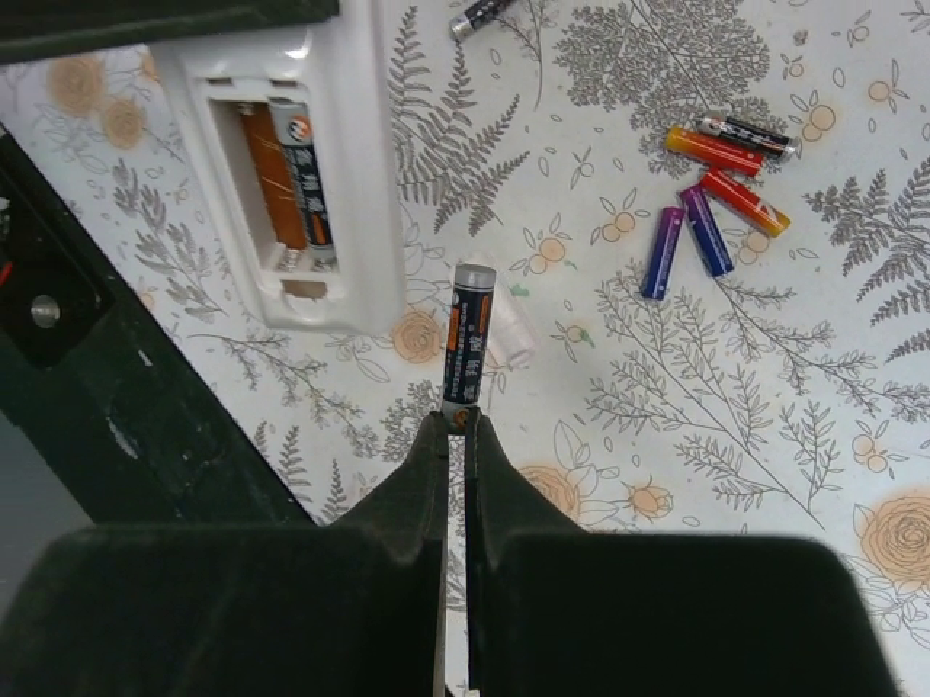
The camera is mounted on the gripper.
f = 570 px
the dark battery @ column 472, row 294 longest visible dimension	40mm
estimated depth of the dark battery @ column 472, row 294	133mm
